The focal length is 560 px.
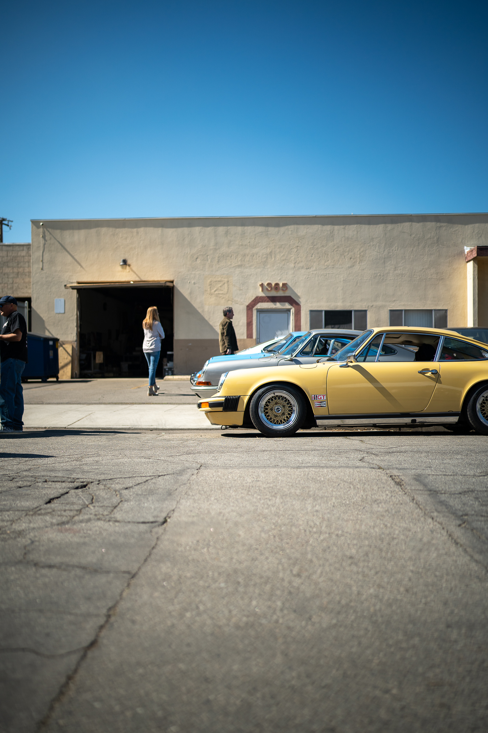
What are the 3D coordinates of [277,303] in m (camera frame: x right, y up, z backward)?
(1.19, 2.25, -20.12)

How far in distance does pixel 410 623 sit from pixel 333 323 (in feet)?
60.3

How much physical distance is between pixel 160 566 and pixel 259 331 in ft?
57.1

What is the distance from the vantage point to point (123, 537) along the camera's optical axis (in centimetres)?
327

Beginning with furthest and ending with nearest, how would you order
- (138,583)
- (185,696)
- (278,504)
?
(278,504), (138,583), (185,696)

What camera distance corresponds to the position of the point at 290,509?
12.4ft

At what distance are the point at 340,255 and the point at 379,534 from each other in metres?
17.7

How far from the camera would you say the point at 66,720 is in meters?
1.71

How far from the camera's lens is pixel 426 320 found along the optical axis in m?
20.2

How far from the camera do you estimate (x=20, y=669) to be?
196 cm

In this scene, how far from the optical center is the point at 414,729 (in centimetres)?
167

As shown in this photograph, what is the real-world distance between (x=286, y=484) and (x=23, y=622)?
248 cm

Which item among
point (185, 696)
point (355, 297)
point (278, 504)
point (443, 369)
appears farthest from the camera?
point (355, 297)

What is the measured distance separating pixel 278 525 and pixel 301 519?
190 millimetres

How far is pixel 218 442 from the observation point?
6.74 meters

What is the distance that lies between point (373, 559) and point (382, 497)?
44.9 inches

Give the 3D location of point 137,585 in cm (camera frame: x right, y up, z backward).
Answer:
(-50, -102, -261)

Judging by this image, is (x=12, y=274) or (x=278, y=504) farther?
(x=12, y=274)

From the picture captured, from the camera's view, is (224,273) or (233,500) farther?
(224,273)

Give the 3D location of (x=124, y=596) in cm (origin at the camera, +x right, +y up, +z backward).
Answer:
(-53, -102, -250)

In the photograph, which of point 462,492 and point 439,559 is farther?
point 462,492

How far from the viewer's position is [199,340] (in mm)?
20234

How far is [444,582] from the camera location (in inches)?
105
